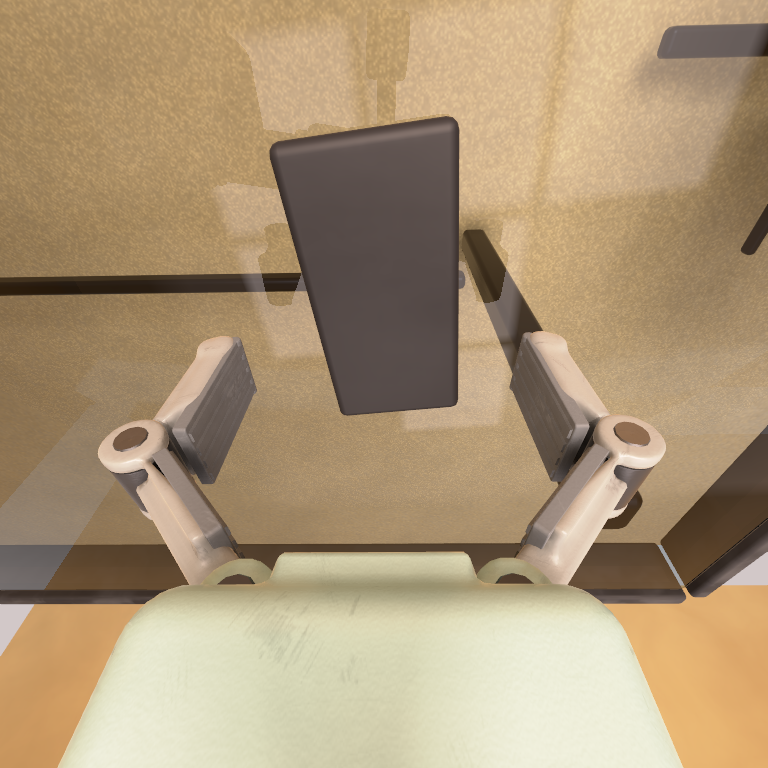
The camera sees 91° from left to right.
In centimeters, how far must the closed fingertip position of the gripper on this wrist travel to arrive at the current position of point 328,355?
3.8

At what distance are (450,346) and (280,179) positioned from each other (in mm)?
89

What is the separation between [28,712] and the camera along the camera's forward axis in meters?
1.733

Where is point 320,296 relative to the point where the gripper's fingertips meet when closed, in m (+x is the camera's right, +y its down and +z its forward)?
(-0.024, -0.026, 0.010)

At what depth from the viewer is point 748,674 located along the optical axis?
1.790 meters

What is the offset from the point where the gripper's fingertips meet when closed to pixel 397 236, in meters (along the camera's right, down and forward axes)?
(0.006, -0.044, -0.005)

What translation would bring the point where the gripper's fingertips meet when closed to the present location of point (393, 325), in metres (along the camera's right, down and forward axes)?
(0.005, -0.016, 0.019)

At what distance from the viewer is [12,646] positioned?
6.349 ft

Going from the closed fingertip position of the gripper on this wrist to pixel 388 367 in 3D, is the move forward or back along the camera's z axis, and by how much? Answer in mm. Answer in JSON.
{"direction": "forward", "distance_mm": 33}

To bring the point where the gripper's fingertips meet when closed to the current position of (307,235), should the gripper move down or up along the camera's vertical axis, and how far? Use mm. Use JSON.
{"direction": "up", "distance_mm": 44}

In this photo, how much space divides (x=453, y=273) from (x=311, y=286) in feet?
0.178

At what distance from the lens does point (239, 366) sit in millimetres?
128

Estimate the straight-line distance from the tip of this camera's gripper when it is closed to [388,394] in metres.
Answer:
0.045

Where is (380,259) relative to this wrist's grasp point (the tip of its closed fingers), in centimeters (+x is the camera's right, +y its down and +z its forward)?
(0.0, -3.7, 0.1)

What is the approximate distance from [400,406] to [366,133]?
11.3 centimetres

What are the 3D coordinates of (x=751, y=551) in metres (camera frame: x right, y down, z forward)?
(0.282, 0.128, 0.287)

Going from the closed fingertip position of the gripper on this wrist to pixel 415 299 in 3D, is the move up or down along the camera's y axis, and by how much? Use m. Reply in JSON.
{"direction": "up", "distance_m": 0.025}

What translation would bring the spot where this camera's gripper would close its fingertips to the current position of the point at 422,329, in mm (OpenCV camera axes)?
(17, -14, 20)

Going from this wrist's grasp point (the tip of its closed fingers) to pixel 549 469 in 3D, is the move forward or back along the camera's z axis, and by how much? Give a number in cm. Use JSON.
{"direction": "back", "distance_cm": 2.8}

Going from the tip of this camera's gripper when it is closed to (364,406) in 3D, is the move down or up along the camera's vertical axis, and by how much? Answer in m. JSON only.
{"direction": "down", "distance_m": 0.019}
